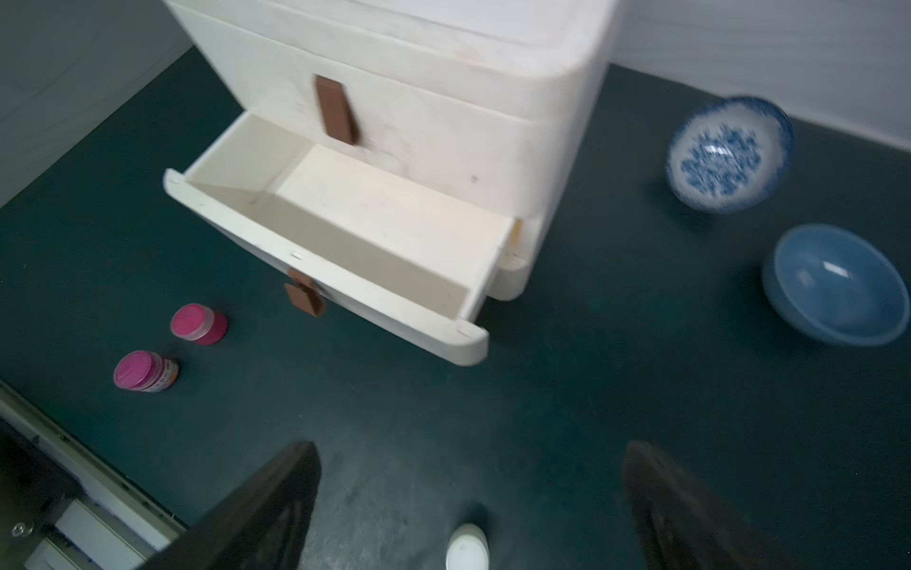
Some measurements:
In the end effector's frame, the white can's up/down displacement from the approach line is 20 cm down.
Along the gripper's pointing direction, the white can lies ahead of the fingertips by 8 cm.
